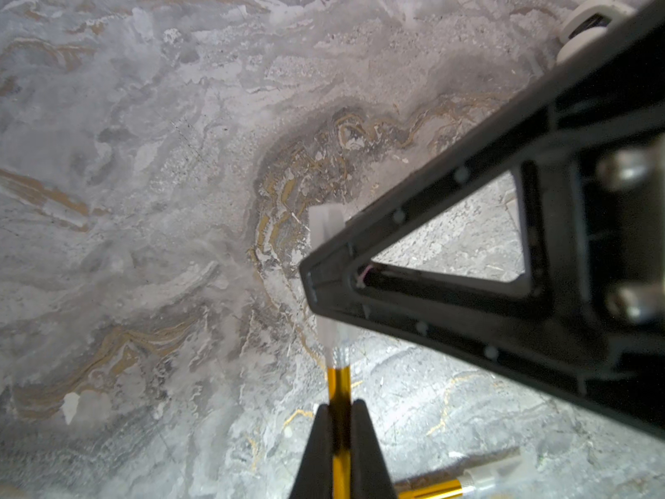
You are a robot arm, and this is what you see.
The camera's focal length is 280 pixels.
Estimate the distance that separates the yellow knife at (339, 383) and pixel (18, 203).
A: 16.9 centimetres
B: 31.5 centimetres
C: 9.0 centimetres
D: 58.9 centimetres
A
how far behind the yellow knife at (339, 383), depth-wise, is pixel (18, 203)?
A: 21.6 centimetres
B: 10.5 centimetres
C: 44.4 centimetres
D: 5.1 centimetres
D
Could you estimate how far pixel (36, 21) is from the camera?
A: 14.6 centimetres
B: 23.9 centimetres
A
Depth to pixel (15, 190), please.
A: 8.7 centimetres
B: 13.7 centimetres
B
